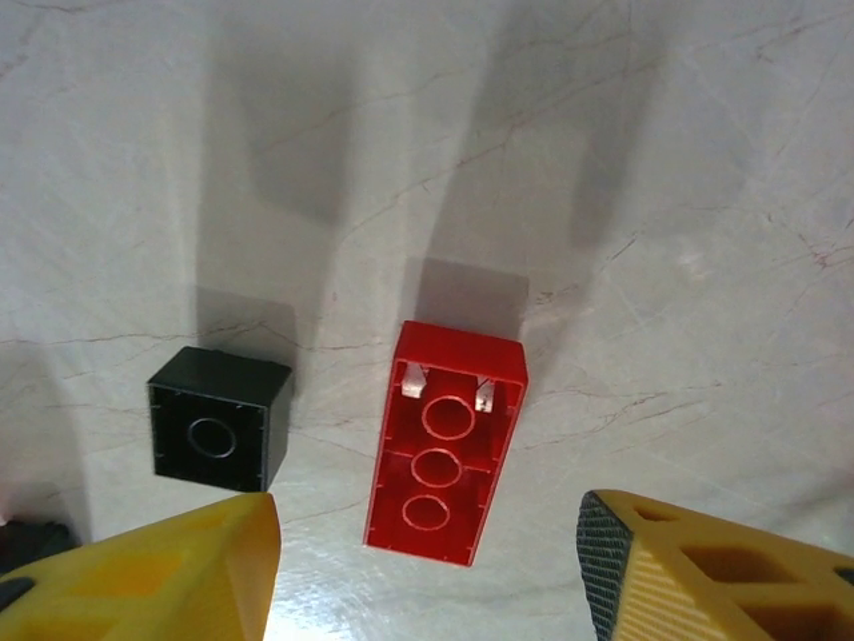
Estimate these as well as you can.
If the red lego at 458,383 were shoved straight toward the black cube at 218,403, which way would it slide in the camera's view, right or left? left
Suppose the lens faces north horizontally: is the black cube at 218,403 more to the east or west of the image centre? west
